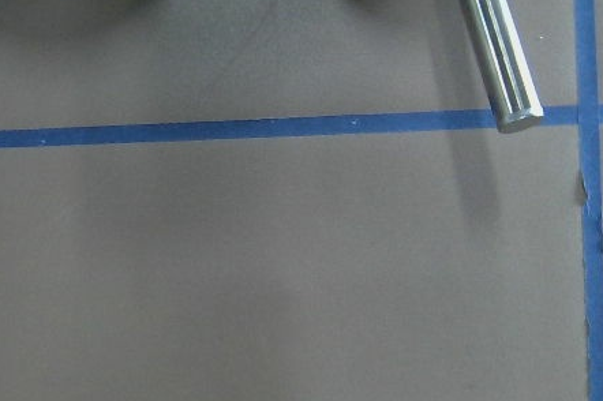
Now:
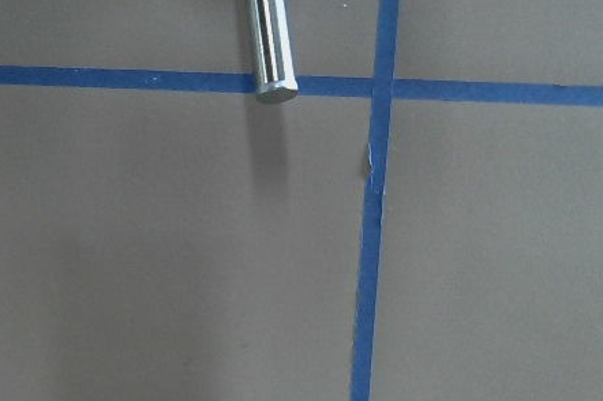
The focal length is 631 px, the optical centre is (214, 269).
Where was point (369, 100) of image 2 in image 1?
[575, 127]
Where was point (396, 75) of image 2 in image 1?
[601, 101]
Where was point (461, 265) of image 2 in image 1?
out of view
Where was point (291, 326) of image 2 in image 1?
[519, 362]
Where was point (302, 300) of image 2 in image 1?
[528, 334]
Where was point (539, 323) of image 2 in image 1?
out of view
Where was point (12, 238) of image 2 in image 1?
[216, 292]
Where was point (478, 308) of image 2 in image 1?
out of view
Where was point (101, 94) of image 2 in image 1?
[299, 142]
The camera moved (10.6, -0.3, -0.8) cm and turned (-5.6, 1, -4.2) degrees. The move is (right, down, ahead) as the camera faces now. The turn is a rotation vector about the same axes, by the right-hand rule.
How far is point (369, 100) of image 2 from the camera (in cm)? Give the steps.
Same point in image 1: (575, 127)
Lens distortion: small
Corrected for the turn = (575, 127) rotated by (5.6, -1, 4.2) degrees = (581, 90)
Shift in x = 581 - 369 = 212 px
Pixels from centre = 581 - 214 = 367 px
Depth = (focal length × move right - pixels from centre × move ahead) / shift = (631 × 10.6 - 367 × (-0.8)) / 212 = (6688.6 - (-293.6)) / 212 = 6982.2 / 212 = 32.9 cm
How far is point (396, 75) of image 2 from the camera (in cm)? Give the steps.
Same point in image 1: (601, 101)
Lens distortion: small
Corrected for the turn = (601, 101) rotated by (5.6, -1, 4.2) degrees = (611, 65)
Shift in x = 611 - 396 = 215 px
Pixels from centre = 611 - 214 = 397 px
Depth = (focal length × move right - pixels from centre × move ahead) / shift = (631 × 10.6 - 397 × (-0.8)) / 215 = (6688.6 - (-317.6)) / 215 = 7006.2 / 215 = 32.6 cm
